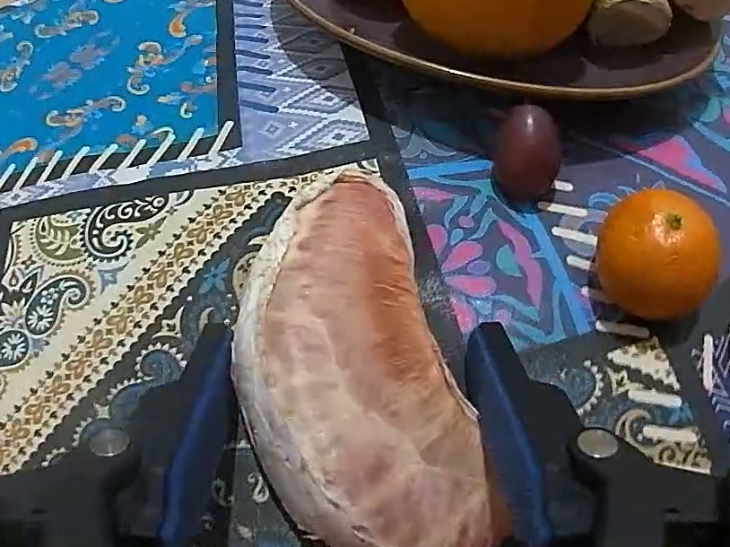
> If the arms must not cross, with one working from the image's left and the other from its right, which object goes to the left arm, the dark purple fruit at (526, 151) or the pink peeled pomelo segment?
the pink peeled pomelo segment
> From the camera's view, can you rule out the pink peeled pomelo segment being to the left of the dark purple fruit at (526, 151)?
no
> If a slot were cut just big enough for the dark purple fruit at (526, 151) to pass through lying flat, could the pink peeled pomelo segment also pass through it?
no
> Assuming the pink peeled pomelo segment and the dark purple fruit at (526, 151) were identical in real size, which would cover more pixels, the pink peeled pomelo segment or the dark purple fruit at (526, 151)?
the pink peeled pomelo segment
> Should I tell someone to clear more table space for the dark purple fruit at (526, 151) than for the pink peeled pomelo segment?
no
